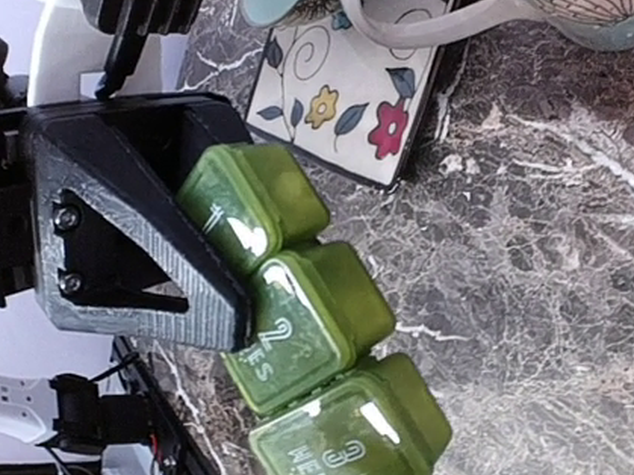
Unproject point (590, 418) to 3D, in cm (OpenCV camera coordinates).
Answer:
(12.5, 8.0, 20.3)

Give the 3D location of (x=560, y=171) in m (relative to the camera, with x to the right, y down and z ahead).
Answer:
(0.118, -0.033, 0.233)

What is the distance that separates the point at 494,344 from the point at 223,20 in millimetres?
495

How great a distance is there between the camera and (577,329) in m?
0.22

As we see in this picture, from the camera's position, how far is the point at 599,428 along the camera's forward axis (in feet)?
0.65

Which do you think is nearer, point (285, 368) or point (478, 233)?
point (285, 368)

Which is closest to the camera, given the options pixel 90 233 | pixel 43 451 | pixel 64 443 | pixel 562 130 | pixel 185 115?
pixel 90 233

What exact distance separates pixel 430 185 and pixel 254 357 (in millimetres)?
207

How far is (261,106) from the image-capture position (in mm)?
442

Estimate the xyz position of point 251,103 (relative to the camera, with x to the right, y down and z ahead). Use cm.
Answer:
(-5.8, -12.0, 45.3)

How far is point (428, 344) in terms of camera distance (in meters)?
0.29

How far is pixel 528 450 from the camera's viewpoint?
8.85 inches

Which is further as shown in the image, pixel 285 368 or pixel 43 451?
pixel 43 451

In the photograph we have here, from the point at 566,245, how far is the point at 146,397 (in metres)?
0.53

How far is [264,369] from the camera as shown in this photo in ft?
0.39

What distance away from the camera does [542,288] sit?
23.4 cm

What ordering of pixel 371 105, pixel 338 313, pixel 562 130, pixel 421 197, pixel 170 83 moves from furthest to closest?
pixel 170 83 > pixel 371 105 > pixel 421 197 > pixel 562 130 > pixel 338 313

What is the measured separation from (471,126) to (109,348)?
689 mm

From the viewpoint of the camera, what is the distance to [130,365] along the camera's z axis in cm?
65.7

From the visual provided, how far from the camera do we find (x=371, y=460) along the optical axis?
3.92 inches

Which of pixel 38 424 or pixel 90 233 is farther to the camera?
pixel 38 424

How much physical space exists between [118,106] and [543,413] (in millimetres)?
223

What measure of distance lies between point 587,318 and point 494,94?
0.13 meters
